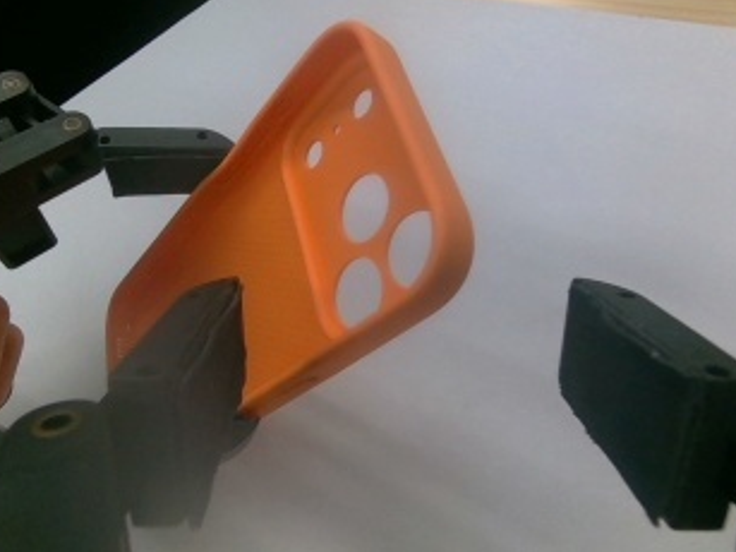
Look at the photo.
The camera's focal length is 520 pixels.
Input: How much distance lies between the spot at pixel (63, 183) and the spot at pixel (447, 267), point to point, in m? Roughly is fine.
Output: 0.12 m
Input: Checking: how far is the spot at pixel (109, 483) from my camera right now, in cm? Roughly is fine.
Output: 5 cm
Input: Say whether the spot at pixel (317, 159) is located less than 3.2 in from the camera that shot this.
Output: No
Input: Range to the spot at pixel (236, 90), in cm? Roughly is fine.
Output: 40 cm
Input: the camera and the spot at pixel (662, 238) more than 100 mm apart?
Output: Yes
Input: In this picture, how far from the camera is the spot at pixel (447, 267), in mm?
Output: 99 mm
